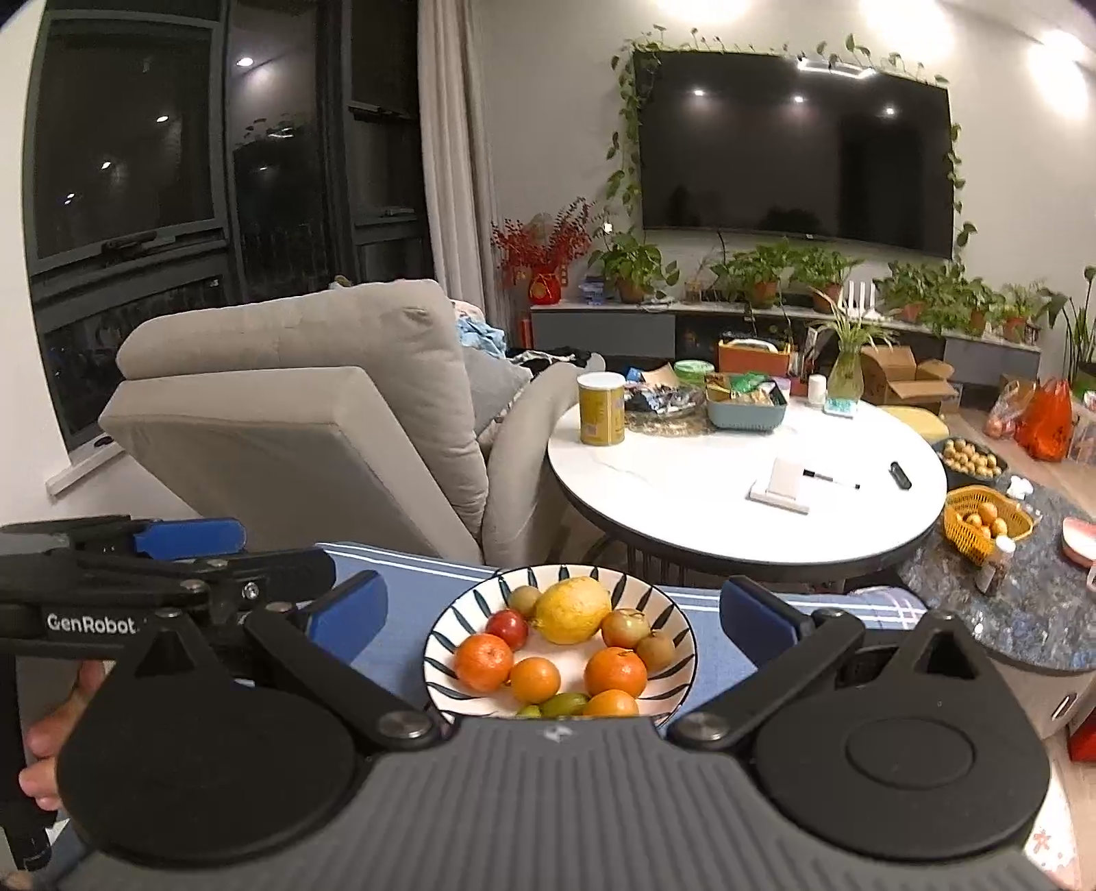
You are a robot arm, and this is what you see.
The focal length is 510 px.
### To centre the white notepad seen at [781, 489] in the photo, should the camera be panned right or left?
right

### For the longest reach from an image edge to the black marker seen at [830, 479], should the arm enter from the right or left edge?
left

### To tow the white notepad seen at [781, 489] further from the centre of the photo, which side of it should the rope be tied to, left or right?
right

